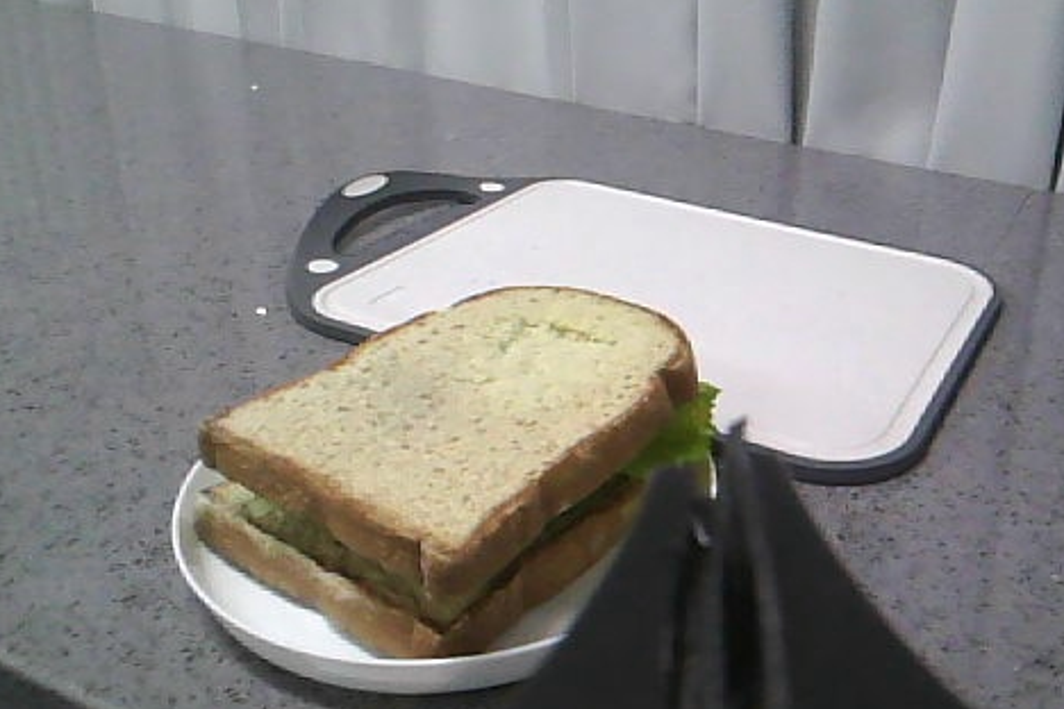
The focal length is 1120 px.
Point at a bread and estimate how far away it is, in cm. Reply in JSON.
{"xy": [428, 451], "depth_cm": 34.1}
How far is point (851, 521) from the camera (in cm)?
42.2
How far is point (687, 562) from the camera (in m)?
0.091
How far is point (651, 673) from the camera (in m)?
0.076
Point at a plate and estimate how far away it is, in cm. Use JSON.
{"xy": [287, 632], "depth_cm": 34.8}
